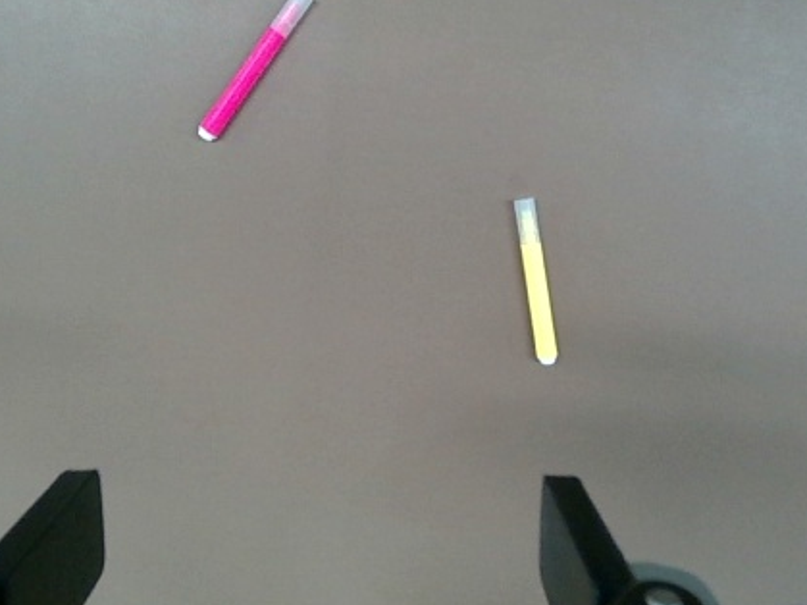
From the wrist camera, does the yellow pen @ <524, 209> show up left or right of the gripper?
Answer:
Relative to the gripper, the yellow pen @ <524, 209> is on the right.
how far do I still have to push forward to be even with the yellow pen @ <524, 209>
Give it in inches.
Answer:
Projected onto the approach axis, the distance from the fingertips to the yellow pen @ <524, 209> comes to 16.3 in.
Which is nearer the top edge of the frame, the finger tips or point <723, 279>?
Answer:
Point <723, 279> is nearer the top of the frame than the finger tips.
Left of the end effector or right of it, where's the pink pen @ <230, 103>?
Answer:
In the photo, the pink pen @ <230, 103> is found to the left of the gripper.
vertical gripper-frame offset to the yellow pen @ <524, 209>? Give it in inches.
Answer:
In tool coordinates, the vertical delta from the gripper's pointing axis to the yellow pen @ <524, 209> is 0.9 in up.
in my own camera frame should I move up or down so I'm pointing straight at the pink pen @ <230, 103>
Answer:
For the fingers to point right at the pink pen @ <230, 103>, the wrist-cam view says move up.
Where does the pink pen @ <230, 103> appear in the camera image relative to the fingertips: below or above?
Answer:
The pink pen @ <230, 103> appears above the fingertips in the camera image.
